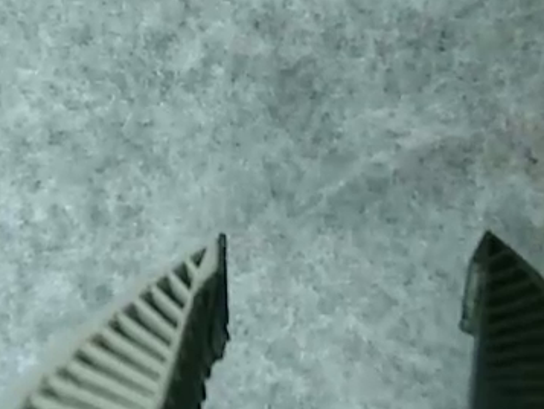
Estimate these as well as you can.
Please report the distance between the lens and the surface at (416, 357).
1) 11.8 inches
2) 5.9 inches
2) 5.9 inches
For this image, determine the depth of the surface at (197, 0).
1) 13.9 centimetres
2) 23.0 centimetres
1) 13.9 centimetres
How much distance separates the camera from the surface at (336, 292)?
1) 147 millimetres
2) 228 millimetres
1) 147 millimetres
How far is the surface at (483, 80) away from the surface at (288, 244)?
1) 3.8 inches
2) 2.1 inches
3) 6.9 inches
2) 2.1 inches
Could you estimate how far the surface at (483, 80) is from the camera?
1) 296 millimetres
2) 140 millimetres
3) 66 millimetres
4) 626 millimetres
2) 140 millimetres
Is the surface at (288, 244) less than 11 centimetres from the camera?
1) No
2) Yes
1) No
